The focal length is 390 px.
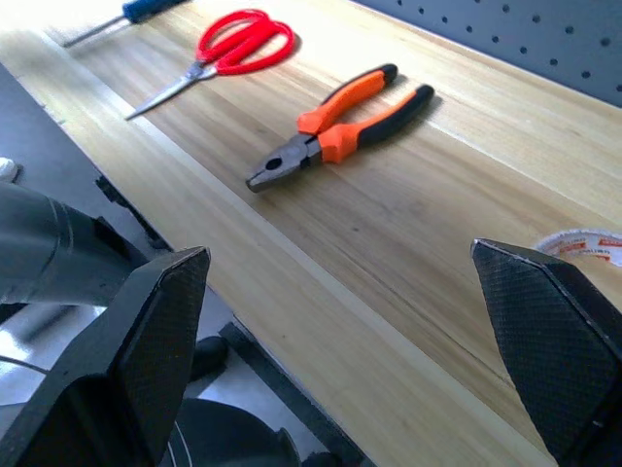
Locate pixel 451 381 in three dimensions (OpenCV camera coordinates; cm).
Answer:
(6.6, 6.9, 17.4)

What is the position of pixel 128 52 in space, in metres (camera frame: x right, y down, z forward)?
(-0.173, -0.173, 0.369)

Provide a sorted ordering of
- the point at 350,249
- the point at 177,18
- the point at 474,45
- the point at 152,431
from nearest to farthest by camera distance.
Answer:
1. the point at 152,431
2. the point at 350,249
3. the point at 474,45
4. the point at 177,18

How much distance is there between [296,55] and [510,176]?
21.0cm

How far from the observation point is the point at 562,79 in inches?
11.35

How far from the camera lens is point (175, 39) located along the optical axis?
14.68 inches

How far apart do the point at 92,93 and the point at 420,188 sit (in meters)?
0.292

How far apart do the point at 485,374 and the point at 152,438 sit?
15.8cm

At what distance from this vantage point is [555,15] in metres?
0.268

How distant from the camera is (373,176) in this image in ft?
0.820

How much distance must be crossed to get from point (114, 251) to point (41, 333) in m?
0.697

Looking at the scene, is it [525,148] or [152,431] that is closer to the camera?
[152,431]

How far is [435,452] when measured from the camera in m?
0.159

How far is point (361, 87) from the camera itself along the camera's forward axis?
292 mm

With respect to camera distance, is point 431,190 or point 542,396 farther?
point 431,190

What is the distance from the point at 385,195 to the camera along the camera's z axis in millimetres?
240

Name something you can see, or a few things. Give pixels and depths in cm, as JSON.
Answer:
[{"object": "tape", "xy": [583, 244], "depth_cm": 20.4}]

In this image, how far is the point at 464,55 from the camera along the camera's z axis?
31.8cm
